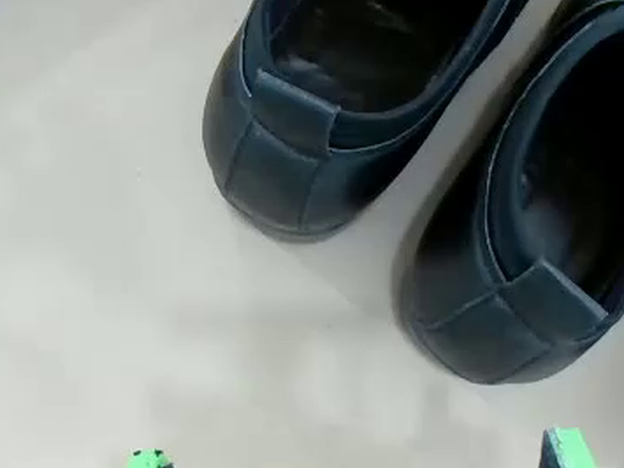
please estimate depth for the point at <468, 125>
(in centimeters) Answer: 26.8 cm.
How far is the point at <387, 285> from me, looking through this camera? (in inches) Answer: 9.9 in.
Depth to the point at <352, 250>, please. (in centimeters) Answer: 25.4 cm.
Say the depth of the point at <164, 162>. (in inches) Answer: 10.0 in.
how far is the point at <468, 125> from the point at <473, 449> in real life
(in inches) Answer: 5.4 in.
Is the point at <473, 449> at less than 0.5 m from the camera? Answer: Yes.
